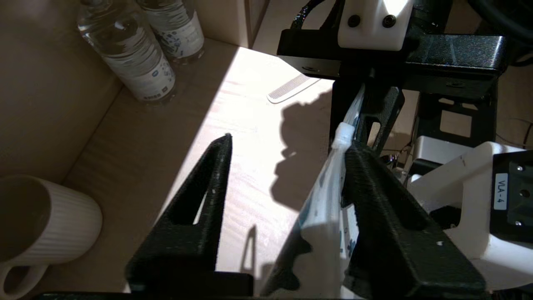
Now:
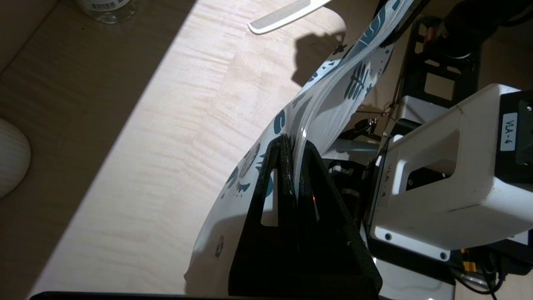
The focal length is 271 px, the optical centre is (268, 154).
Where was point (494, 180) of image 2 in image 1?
[490, 237]
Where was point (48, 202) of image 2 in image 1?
[115, 257]
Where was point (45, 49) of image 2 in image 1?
[110, 132]
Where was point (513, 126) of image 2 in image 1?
[504, 186]
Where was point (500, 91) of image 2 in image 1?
[493, 150]
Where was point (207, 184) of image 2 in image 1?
[237, 239]
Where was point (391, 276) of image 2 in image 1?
out of view
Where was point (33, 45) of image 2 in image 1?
[102, 129]
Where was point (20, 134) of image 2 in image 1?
[94, 204]
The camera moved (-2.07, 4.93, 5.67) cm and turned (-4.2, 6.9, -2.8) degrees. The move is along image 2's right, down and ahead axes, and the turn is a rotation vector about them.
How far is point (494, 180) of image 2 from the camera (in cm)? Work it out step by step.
Match in image 1: (490, 237)
Lens distortion: small
With the camera's turn undone = (490, 237) rotated by (4.2, -6.9, 2.8) degrees = (433, 219)
Shift in x = 433 − 494 = -61 px
Pixels from centre = 433 − 268 = 165 px
Depth = (focal length × move right − pixels from centre × move ahead) ÷ shift = (271 × (-2.07) − 165 × 5.67) ÷ (-61) = (-560.97 − 935.55) ÷ (-61) = -1496.52 ÷ (-61) = 24.5 cm
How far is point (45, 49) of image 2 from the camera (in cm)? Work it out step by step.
Match in image 1: (110, 132)
Lens distortion: small
With the camera's turn undone = (110, 132) rotated by (4.2, -6.9, 2.8) degrees = (63, 100)
Shift in y = 100 − 49 = 51 px
Pixels from centre = 100 − 154 = -54 px
Depth = (focal length × move down − pixels from centre × move ahead) ÷ shift = (271 × 4.93 − (-54) × 5.67) ÷ 51 = (1336.03 − (-306.18)) ÷ 51 = 1642.21 ÷ 51 = 32.2 cm
